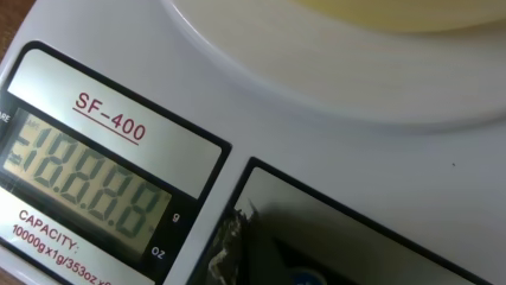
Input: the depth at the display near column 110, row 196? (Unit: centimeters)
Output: ~10 cm
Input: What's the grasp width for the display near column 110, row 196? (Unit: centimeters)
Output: ~2 cm
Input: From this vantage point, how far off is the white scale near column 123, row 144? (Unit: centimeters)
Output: ~10 cm
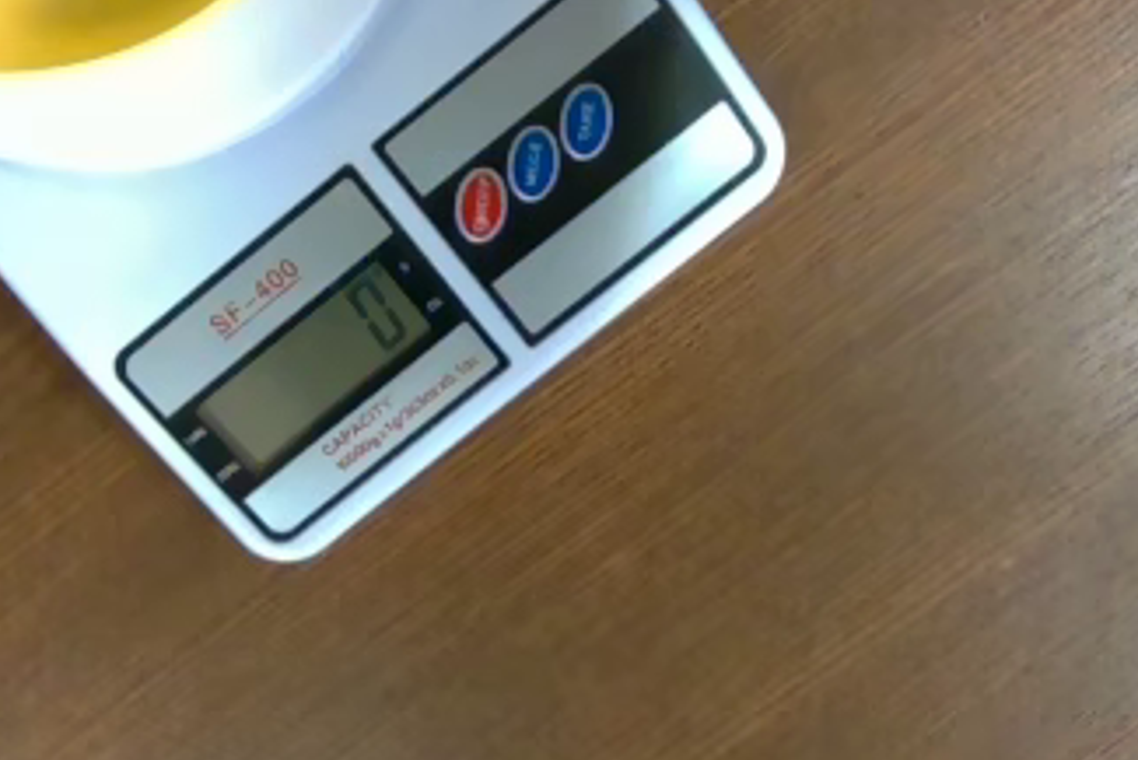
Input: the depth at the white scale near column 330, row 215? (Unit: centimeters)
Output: ~24 cm
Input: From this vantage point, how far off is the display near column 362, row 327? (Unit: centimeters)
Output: ~25 cm
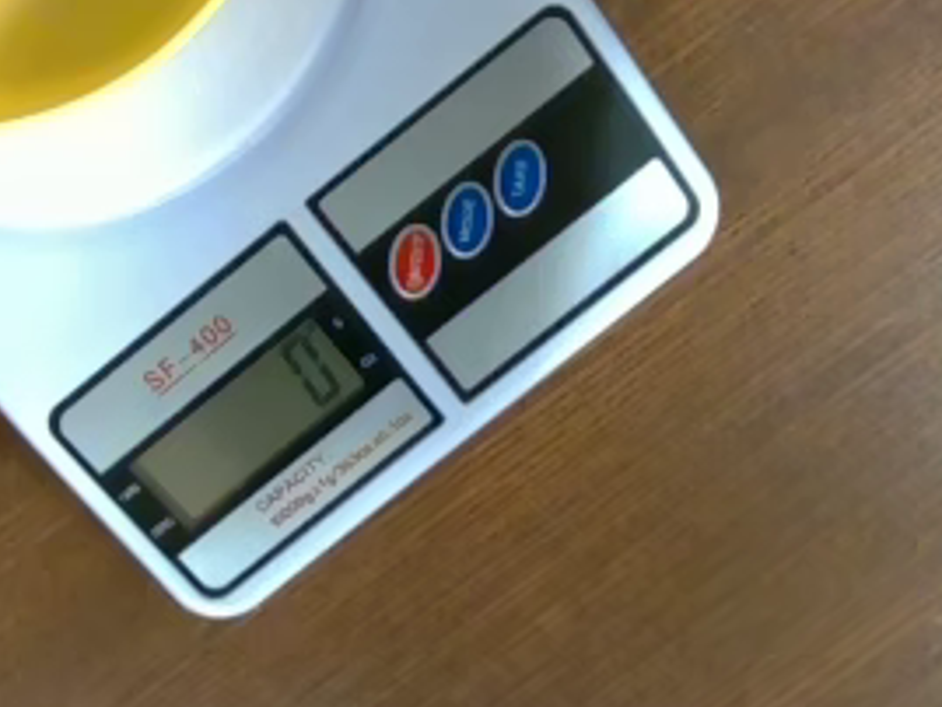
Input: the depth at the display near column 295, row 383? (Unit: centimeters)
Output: ~25 cm
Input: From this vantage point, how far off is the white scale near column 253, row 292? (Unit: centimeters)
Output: ~24 cm
